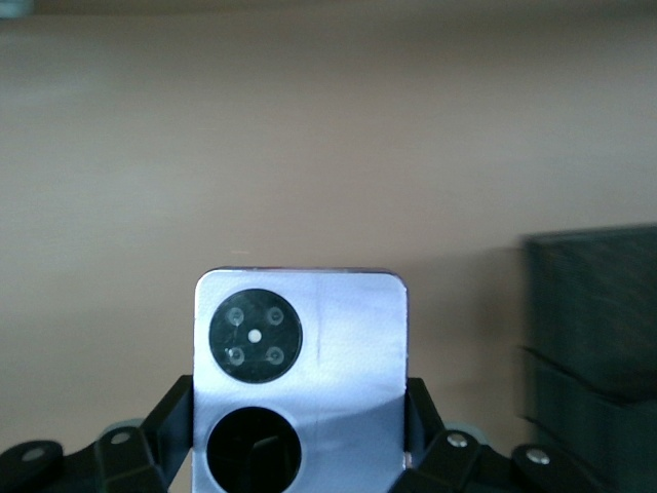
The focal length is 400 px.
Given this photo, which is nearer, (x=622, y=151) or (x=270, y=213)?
(x=270, y=213)

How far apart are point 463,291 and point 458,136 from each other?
181 mm

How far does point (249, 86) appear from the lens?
0.430 metres

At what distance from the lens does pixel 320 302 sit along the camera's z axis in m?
0.144

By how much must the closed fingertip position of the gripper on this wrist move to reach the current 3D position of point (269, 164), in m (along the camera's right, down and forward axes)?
(-0.057, -0.151, 0.273)

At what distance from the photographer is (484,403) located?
0.481m

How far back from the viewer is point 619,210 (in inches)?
18.99

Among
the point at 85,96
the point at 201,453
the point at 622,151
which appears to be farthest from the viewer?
the point at 622,151

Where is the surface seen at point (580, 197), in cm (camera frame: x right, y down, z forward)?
(30.2, -6.1, 47.6)

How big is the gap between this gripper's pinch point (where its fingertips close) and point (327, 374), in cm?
2.9

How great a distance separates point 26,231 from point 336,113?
355 mm

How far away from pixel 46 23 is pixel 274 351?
0.465 meters

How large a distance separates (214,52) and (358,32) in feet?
0.525

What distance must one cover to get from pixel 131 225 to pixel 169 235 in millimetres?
41

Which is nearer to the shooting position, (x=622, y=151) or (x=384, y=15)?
(x=384, y=15)

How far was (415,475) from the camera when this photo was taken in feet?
0.294

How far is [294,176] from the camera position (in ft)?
1.445

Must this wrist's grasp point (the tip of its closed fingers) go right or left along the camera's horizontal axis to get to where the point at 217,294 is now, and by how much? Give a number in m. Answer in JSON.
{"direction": "left", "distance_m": 0.031}

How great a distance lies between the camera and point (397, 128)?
0.449m

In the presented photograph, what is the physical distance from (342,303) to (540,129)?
1.423ft

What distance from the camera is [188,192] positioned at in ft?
1.411

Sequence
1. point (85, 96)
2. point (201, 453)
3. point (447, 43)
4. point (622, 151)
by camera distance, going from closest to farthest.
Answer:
1. point (201, 453)
2. point (85, 96)
3. point (447, 43)
4. point (622, 151)

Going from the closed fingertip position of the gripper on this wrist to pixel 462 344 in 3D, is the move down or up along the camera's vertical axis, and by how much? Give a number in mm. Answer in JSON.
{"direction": "down", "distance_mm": 55}

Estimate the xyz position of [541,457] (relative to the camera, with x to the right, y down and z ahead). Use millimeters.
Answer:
(53, 52, 98)

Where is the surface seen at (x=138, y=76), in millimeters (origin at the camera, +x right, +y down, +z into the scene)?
(-205, -182, 418)

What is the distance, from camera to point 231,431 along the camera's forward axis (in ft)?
0.452
